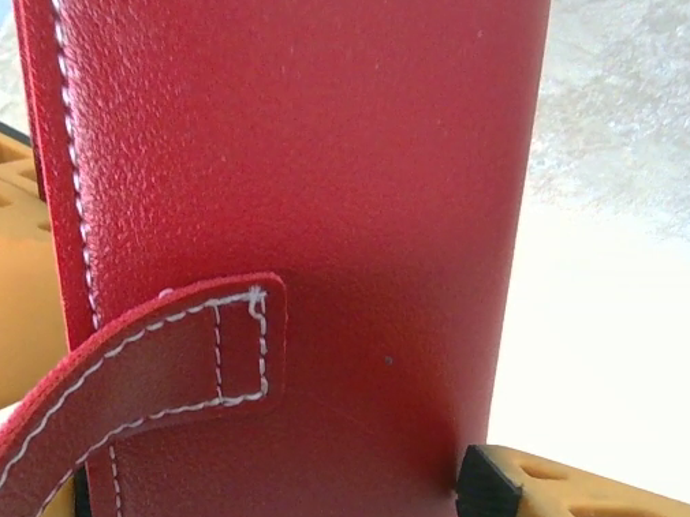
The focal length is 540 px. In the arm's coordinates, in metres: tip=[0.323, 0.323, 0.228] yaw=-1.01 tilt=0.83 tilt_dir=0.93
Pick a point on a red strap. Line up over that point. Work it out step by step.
Red strap: at (96, 404)
Spot straight below the gripper: (287, 471)
Gap right in the picture ≈ -0.009 m
Gap up in the picture ≈ 0.009 m
Picture right, in the arm's axes = (cos(yaw), sin(yaw)) = (cos(-1.01), sin(-1.01)) = (0.532, -0.847)
Picture up, in the arm's axes = (-sin(yaw), cos(yaw)) = (0.847, 0.532)
Move = gap right · picture right + gap up · picture up = -0.009 · (0.532, -0.847) + 0.009 · (0.847, 0.532) = (0.003, 0.012) m
Target = tip + move = (0.323, 0.323) + (0.003, 0.012) = (0.326, 0.335) m
Length of the move = √(0.003² + 0.012²) = 0.012 m
Lined up before the move (within 0.02 m)? 0.012 < 0.02, so yes
